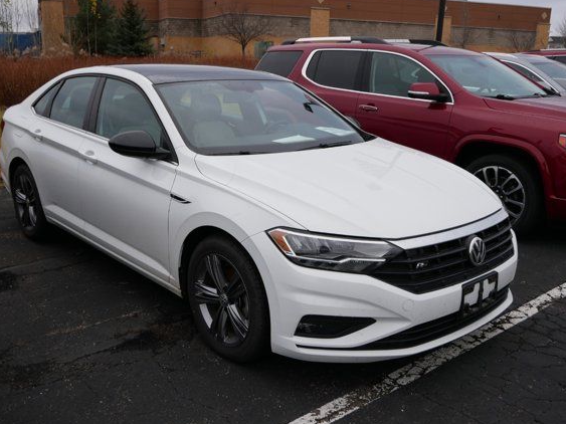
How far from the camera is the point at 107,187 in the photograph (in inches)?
158

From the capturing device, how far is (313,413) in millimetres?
2869

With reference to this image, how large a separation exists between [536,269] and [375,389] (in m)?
2.46

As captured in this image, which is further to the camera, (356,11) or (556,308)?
(356,11)

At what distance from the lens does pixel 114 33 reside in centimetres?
4141

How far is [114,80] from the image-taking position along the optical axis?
4374 mm

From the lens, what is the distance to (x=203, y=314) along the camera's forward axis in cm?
344

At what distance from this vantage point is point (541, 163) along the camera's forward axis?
5.27 meters

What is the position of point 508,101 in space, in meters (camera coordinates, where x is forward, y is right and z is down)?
(5.79, 2.21, -1.08)

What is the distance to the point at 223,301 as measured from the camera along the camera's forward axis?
10.7 ft

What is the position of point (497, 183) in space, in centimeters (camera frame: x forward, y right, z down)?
(565, 205, -27)

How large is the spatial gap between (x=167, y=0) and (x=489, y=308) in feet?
184

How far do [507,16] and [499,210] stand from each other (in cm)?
6378

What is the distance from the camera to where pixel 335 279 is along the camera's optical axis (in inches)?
109

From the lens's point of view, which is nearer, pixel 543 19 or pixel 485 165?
pixel 485 165

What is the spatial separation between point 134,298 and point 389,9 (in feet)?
186

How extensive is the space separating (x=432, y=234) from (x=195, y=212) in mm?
1294

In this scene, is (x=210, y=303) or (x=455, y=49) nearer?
(x=210, y=303)

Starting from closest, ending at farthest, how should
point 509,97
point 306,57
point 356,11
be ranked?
1. point 509,97
2. point 306,57
3. point 356,11

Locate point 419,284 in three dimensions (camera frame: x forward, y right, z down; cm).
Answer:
(284, 66, 35)

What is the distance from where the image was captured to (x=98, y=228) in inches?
166

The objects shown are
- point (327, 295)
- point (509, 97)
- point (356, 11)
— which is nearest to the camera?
point (327, 295)

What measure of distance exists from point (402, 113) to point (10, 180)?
406cm
